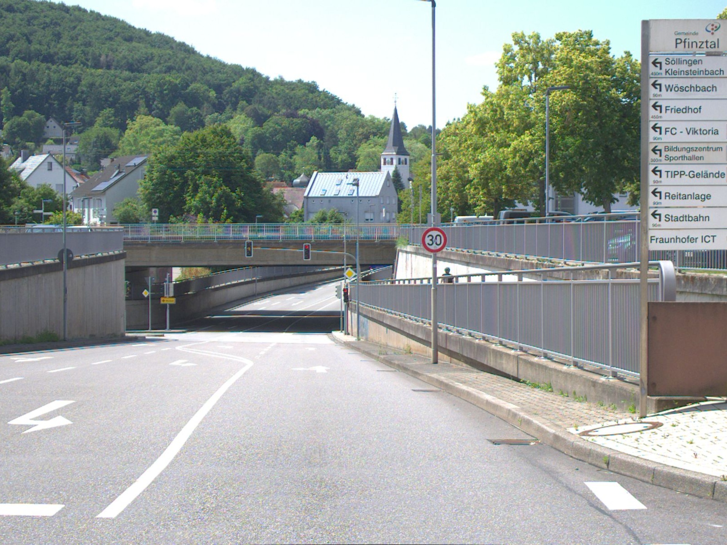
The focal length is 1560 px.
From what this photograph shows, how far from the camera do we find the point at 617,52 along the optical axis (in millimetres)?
48616

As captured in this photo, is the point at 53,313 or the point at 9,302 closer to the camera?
the point at 9,302

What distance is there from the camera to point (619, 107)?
155ft

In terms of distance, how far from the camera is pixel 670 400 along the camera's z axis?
1474 cm

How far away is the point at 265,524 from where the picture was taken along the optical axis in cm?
961

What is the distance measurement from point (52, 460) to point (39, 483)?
148cm

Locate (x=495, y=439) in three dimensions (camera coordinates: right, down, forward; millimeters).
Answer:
(1304, 1650, 15443)

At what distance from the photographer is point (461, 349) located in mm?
35799

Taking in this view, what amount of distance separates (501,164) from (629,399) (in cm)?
4585

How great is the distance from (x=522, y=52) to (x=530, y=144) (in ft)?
18.6

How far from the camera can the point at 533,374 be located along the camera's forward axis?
23.4 metres

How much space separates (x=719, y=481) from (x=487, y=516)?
183cm

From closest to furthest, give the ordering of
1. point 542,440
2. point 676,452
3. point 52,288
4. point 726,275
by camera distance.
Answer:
point 676,452 < point 542,440 < point 726,275 < point 52,288

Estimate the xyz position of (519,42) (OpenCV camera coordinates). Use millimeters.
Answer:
(6537, -9556, 65191)

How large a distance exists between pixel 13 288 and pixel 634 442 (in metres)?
37.1

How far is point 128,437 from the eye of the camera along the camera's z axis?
14.9 meters

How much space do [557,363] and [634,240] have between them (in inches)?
576

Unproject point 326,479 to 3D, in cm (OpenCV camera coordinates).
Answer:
(-29, 158, 1191)

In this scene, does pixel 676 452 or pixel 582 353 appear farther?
pixel 582 353

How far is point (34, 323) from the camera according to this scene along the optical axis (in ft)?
169

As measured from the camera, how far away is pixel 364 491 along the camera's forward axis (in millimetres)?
11291

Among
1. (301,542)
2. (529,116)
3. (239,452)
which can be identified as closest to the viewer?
(301,542)

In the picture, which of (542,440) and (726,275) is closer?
(542,440)
